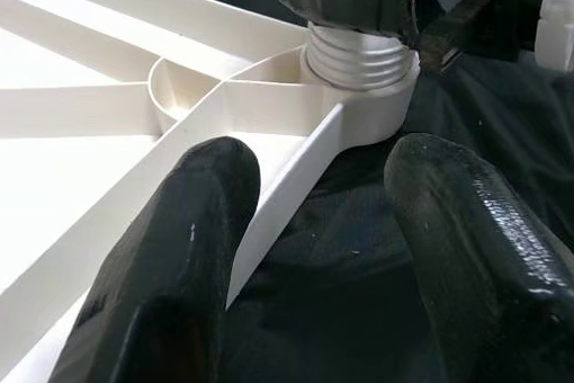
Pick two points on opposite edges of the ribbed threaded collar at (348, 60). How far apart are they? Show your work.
Physical span ≈ 5.3 cm
Opposite edges: (303, 52), (418, 73)
Span in the image = √((418 - 303)² + (73 - 52)²) = 117 px
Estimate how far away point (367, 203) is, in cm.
20.6
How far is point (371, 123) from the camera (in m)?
0.209
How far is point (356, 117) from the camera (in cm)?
20.5
